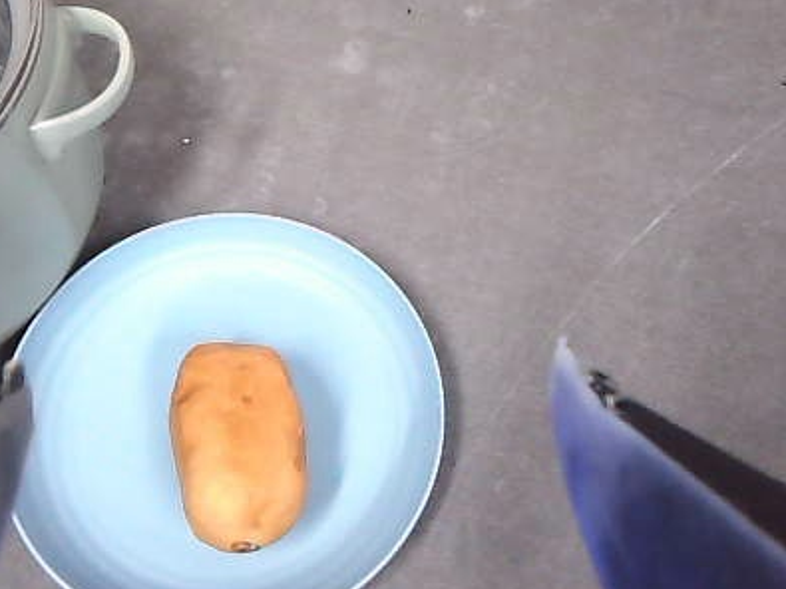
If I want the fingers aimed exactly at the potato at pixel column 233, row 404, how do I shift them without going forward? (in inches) left by 1.0 inches, then down by 5.2 inches
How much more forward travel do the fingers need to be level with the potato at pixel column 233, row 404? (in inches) 7.8 inches
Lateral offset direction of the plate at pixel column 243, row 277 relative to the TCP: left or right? left
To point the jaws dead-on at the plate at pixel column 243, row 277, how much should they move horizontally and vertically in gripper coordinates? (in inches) left by 1.0 inches, then down by 4.8 inches
